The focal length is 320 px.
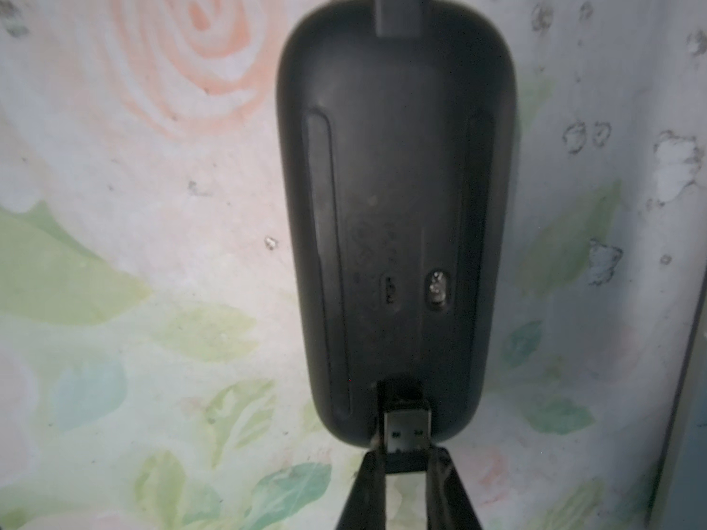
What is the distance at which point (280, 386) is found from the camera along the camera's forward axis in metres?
0.120

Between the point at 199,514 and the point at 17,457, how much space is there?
0.209 feet

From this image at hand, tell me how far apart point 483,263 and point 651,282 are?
0.281 ft

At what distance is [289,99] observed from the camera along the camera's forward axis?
0.236ft

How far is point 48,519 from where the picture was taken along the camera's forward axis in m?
0.137

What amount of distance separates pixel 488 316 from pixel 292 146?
6.5 cm

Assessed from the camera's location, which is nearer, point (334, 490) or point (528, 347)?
point (528, 347)

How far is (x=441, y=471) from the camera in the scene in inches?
3.04

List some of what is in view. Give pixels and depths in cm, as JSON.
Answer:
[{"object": "wireless mouse receiver", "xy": [403, 430], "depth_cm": 8.7}, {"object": "black mouse", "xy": [397, 205], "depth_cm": 7.4}]

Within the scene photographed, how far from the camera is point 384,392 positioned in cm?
8.8

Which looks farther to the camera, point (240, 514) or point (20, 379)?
point (240, 514)

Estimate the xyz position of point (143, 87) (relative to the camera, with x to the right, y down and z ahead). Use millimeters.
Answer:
(-52, -42, 91)

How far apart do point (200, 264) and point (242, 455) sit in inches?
2.90

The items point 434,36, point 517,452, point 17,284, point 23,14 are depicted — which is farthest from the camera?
point 517,452

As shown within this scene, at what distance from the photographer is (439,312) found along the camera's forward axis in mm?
81

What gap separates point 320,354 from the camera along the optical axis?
0.289 ft

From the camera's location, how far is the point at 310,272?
0.081 metres

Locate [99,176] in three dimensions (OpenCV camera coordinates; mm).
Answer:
(-67, -22, 98)
